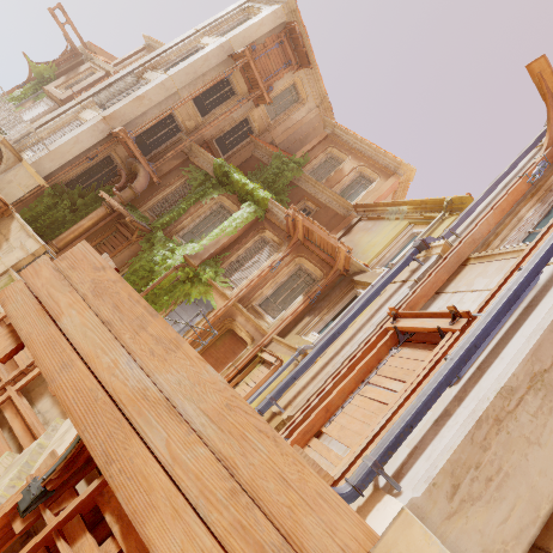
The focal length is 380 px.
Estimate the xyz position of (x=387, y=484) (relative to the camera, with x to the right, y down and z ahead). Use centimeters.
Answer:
(100, 187, 328)

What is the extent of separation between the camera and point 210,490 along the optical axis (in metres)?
1.40

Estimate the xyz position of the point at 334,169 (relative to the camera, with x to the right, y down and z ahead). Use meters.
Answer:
(3.36, -6.07, 22.49)

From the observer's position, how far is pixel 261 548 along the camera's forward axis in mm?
1245

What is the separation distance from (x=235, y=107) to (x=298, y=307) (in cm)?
1152

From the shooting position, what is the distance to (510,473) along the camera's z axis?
10.3ft

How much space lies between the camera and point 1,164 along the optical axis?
16.6 metres

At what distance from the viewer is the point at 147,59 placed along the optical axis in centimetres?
2121

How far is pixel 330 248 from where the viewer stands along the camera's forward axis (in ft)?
50.8

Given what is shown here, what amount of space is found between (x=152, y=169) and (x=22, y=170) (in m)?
5.26

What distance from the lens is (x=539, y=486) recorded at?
313 cm

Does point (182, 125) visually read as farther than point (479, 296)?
Yes

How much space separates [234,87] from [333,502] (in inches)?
928

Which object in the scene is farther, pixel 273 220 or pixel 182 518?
pixel 273 220

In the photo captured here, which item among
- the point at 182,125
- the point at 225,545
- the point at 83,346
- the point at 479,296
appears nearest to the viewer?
the point at 225,545

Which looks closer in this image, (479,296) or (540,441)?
(540,441)

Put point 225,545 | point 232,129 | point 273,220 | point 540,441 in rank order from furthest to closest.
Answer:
point 232,129
point 273,220
point 540,441
point 225,545

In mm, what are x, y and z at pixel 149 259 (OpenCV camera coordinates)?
(-5408, -684, 16533)

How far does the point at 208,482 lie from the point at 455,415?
2.82 meters

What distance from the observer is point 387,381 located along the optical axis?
5.05 meters

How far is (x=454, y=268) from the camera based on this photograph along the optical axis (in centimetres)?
641

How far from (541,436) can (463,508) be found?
997 mm

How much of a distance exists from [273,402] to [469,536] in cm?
324
